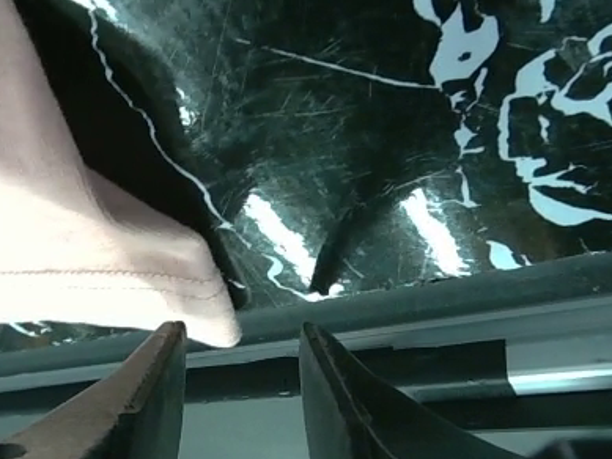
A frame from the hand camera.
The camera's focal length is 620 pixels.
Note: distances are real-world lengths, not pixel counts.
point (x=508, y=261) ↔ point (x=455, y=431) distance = 53 millimeters
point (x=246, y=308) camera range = 160 millimeters
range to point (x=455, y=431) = 85 millimeters
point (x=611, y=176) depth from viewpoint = 109 millimeters
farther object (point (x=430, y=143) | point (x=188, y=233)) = point (x=188, y=233)
